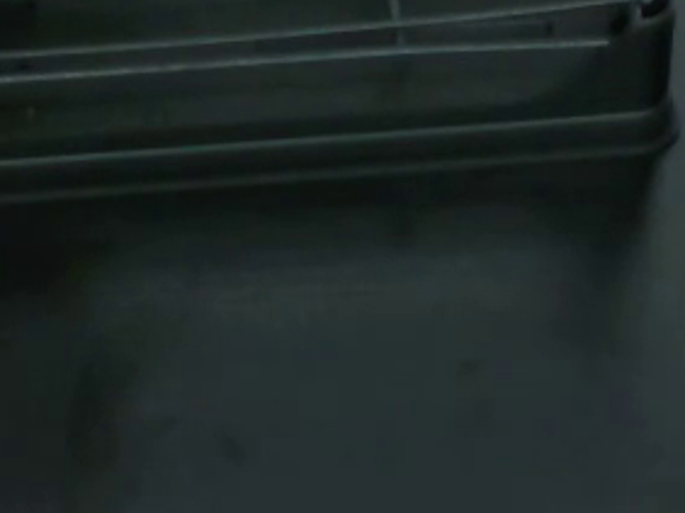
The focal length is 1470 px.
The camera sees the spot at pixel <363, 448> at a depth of 35.0 cm.
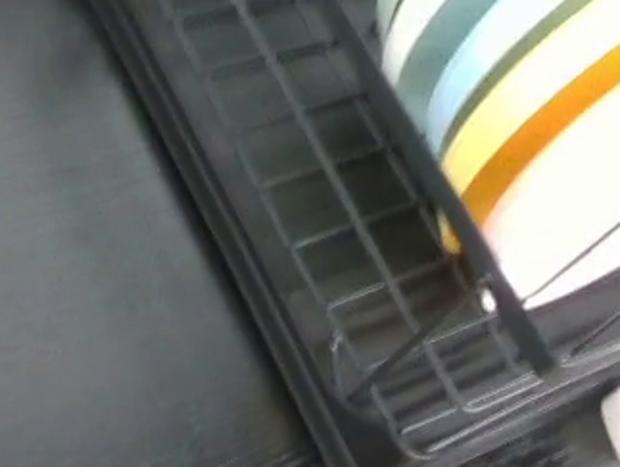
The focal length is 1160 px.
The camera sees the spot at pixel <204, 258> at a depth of 50.6 cm.
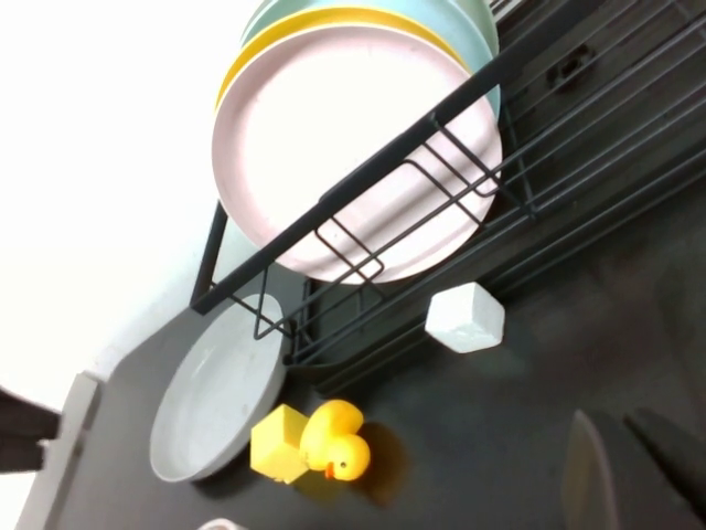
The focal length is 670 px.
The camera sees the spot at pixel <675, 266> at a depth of 35.7 cm.
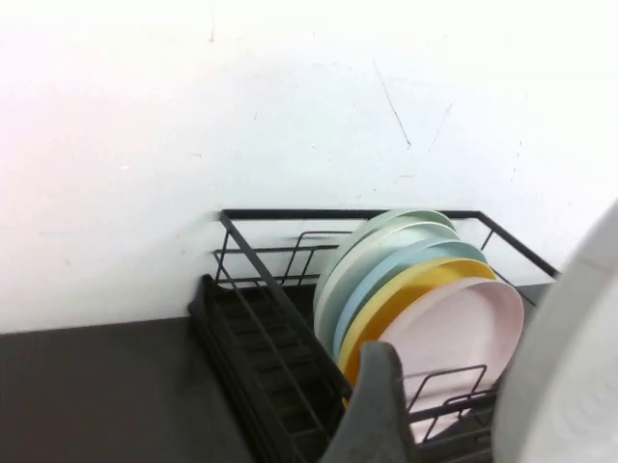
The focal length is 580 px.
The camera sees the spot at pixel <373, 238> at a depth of 57.8 cm.
